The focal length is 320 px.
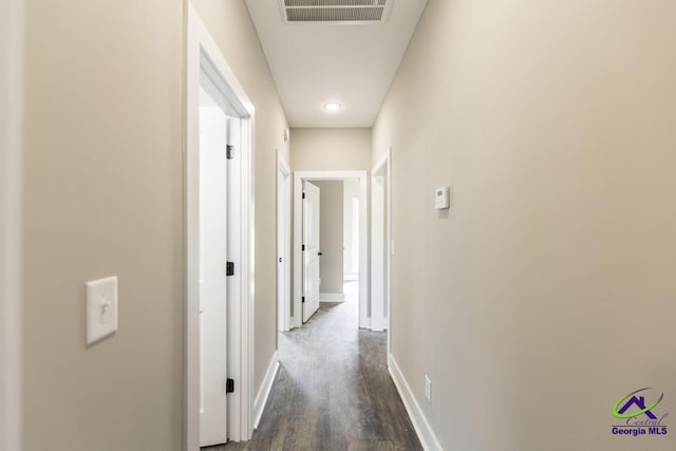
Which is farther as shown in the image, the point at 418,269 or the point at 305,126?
the point at 305,126

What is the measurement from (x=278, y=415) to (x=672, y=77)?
2.46 m

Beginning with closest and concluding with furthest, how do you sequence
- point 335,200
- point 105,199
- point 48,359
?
1. point 48,359
2. point 105,199
3. point 335,200

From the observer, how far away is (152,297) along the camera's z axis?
88cm

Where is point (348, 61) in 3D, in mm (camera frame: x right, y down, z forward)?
(78, -1274, 2492)

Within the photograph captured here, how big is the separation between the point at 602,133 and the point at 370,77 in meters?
2.35

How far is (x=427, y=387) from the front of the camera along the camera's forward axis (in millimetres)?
1871

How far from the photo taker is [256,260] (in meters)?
2.12

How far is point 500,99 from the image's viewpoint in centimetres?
110

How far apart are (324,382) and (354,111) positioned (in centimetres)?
271

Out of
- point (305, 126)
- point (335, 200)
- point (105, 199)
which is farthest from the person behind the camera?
point (335, 200)

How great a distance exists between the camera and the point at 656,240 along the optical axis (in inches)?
23.0

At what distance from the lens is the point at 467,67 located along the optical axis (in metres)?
1.35

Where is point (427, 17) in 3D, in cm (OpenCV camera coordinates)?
(52, -120, 185)

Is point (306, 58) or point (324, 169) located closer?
point (306, 58)

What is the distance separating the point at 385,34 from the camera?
214cm

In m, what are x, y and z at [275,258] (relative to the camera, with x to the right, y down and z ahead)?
(-0.55, 0.29, 2.80)

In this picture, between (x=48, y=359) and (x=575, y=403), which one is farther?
(x=575, y=403)

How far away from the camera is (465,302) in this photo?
1368 mm

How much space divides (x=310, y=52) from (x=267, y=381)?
2510 mm

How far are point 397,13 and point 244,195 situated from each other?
1.43 metres

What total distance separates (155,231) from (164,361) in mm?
385

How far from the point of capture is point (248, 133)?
1915 millimetres
